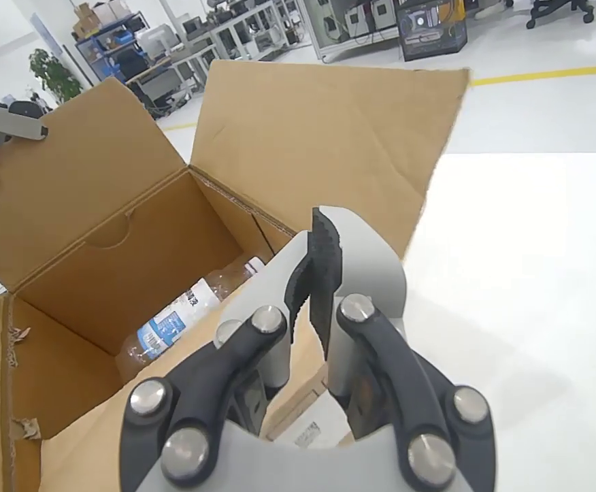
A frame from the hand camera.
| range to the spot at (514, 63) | 1941 millimetres |
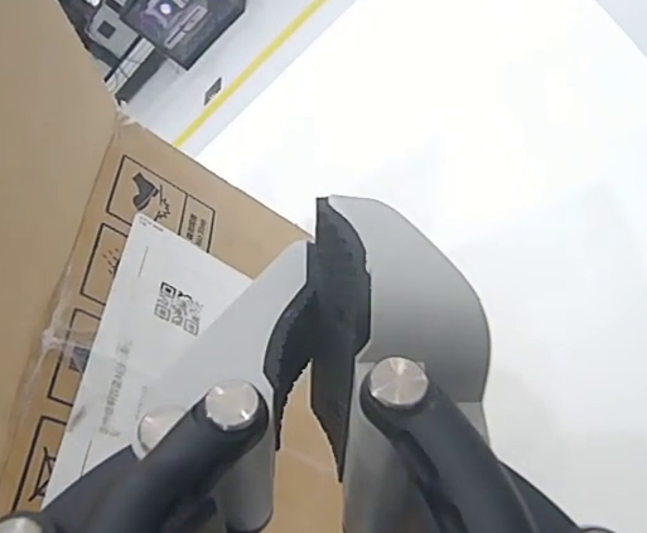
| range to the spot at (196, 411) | 86 millimetres |
